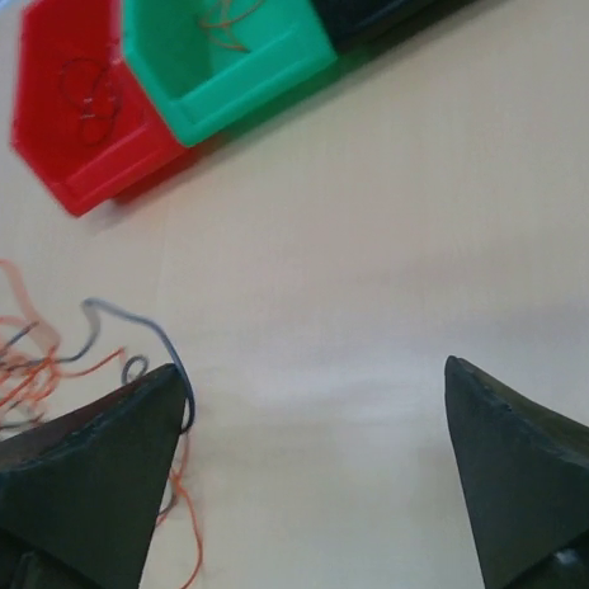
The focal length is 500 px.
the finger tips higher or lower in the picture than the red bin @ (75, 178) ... lower
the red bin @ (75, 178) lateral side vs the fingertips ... left
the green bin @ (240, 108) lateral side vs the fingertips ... left
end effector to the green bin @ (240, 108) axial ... 22.4 centimetres
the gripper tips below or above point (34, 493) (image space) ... above
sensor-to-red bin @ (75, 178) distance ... 36.8 centimetres
